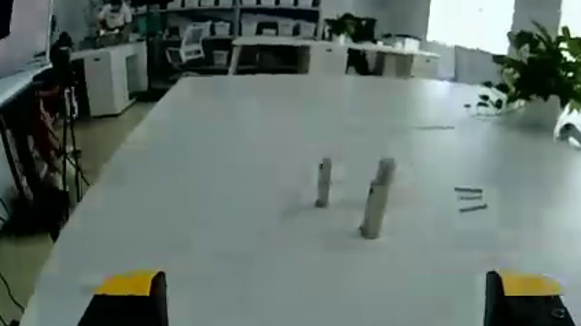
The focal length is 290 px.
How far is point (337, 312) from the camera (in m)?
0.209
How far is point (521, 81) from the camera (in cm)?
74.6
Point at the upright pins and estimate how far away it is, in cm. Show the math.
Location: (377, 208)
Edges: (368, 239), (386, 157)
Apparent span = sqrt((386 - 368)^2 + (239 - 157)^2) = 84 px
Actual span ≈ 8.7 cm
Depth = focal length * actual span / apparent span = 290 * 8.7 / 84 = 30.0 cm
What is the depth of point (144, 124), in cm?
44.1
